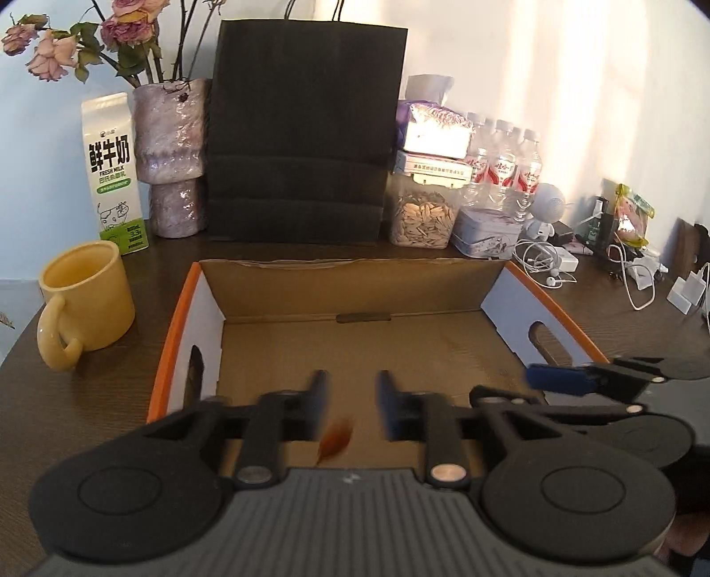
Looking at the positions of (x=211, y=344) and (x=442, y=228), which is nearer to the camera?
(x=211, y=344)

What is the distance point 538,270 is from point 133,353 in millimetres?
581

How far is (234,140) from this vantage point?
15.60 inches

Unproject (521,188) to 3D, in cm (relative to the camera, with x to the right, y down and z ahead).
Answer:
(31.8, -20.4, 54.7)

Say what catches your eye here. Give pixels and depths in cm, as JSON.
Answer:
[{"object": "milk carton", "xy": [113, 173], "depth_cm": 33.7}, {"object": "yellow mug", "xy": [84, 306], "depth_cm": 22.7}, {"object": "open cardboard box", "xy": [355, 284], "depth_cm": 32.2}, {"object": "blurred red-brown dried leaf", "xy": [335, 440], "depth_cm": 22.8}, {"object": "black paper bag", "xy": [302, 133], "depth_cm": 40.2}, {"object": "seed jar", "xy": [422, 213], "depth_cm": 48.0}]

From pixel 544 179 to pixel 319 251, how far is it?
50.8cm

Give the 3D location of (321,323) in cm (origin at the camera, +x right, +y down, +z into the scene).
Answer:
(-3.2, 2.7, 33.2)

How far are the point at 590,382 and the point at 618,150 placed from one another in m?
0.766

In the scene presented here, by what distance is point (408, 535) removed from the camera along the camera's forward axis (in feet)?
0.141

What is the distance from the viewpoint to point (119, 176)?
0.346 metres

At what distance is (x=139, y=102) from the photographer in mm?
324

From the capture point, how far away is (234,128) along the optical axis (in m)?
0.387

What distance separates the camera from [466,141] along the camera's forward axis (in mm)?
411

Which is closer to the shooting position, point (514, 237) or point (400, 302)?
point (400, 302)

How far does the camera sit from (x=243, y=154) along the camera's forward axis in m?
0.408

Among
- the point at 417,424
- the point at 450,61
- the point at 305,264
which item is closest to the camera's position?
the point at 417,424

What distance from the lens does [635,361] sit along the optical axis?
14.4cm

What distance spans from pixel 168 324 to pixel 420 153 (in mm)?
377
